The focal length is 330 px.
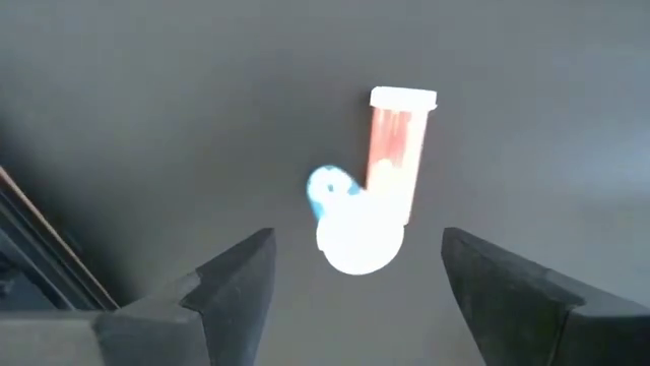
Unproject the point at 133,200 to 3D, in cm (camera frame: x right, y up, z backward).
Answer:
(-8.5, -0.7, -14.4)

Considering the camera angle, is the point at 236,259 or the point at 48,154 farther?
the point at 48,154

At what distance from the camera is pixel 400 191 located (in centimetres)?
15.2

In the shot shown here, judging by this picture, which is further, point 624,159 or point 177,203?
point 624,159

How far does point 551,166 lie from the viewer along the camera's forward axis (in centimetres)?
18.5

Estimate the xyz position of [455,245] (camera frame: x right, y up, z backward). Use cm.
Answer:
(3.7, -1.7, -9.4)

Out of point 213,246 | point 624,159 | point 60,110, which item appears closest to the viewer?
point 60,110

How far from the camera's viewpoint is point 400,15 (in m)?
0.144

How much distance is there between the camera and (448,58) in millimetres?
154

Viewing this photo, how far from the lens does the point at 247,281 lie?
0.259 feet

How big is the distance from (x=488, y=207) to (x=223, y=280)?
161mm

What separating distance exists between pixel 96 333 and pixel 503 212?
7.78 inches

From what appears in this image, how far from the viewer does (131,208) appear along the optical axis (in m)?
0.144

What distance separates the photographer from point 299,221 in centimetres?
16.3

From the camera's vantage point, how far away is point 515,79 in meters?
0.164

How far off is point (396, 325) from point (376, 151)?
111mm

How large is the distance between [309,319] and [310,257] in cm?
3.9
